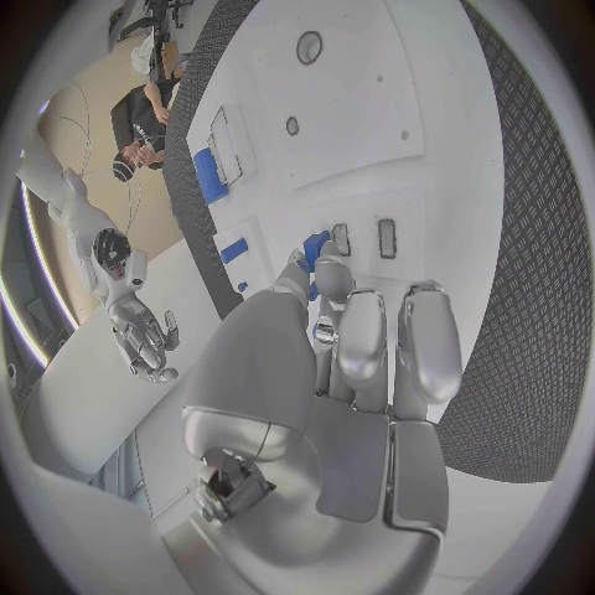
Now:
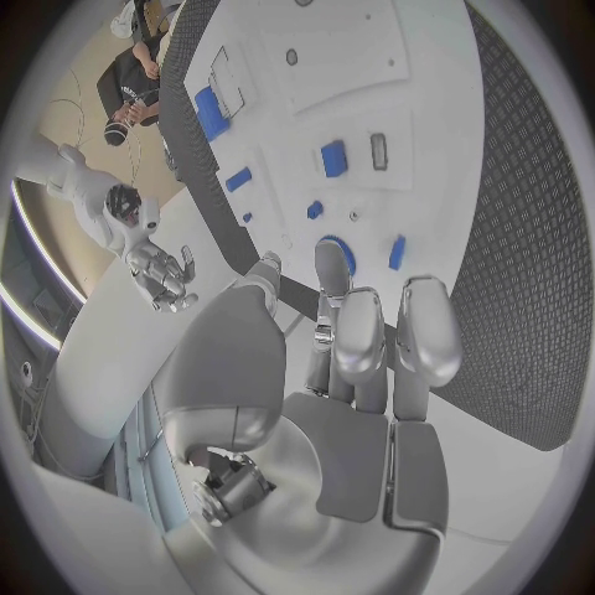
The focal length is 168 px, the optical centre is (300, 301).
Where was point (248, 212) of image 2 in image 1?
[244, 281]
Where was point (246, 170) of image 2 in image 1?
[242, 241]
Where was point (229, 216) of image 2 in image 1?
[226, 280]
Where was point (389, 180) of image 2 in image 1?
[398, 270]
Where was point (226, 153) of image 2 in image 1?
[223, 220]
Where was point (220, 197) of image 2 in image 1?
[216, 260]
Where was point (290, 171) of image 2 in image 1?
[288, 249]
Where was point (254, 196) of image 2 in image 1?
[250, 268]
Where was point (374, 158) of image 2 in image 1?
[382, 245]
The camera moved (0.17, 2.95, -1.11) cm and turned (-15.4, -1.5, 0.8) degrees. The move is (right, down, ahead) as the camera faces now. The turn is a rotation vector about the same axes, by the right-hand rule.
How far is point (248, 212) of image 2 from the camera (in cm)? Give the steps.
In image 1: (244, 281)
Lens distortion: too large to triangulate
Depth by eye ≈ 28.2 cm
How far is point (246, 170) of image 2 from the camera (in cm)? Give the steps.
In image 1: (242, 241)
Lens distortion: too large to triangulate
Depth by eye ≈ 20.2 cm
